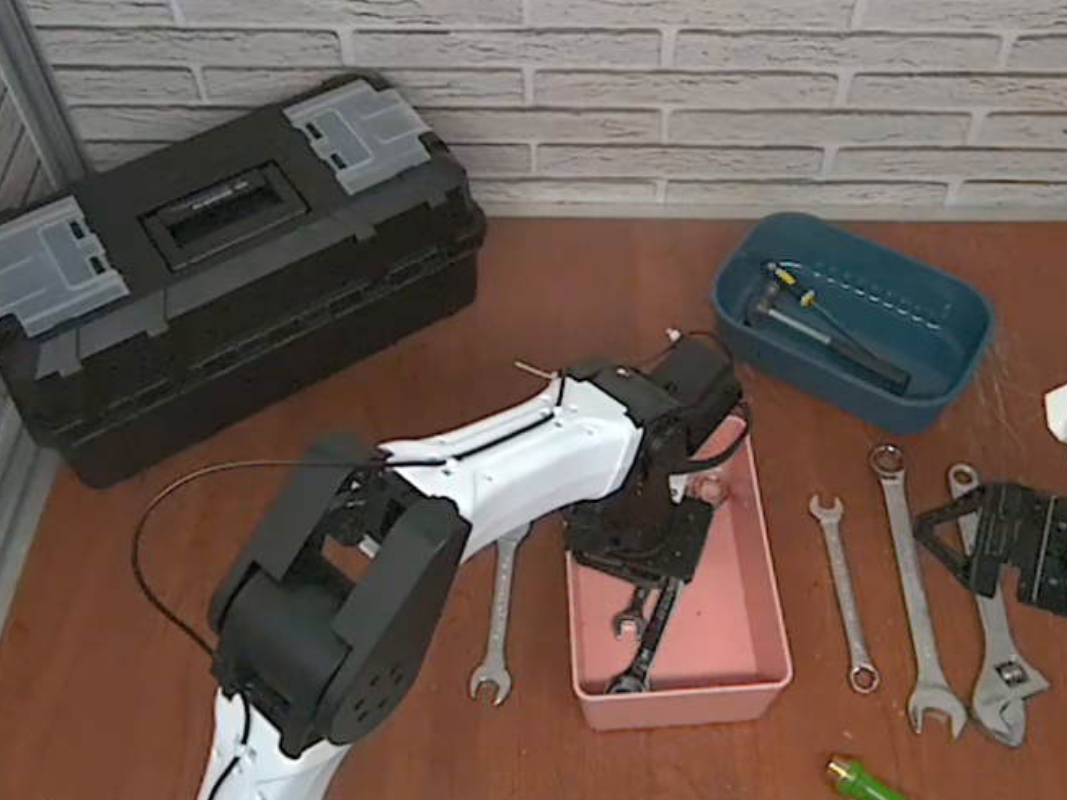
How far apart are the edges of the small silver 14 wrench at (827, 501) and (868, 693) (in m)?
0.162
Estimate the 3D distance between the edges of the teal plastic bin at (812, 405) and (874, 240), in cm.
19.2
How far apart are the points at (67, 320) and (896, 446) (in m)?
0.693
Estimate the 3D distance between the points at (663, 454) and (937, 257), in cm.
58.6
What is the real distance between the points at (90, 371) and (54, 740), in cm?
27.7
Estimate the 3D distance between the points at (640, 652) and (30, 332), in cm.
52.9
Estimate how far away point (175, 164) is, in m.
1.023
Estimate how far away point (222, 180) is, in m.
1.007
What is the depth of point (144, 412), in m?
0.948
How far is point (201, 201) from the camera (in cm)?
99.1
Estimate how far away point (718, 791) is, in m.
0.866
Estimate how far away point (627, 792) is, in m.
0.865
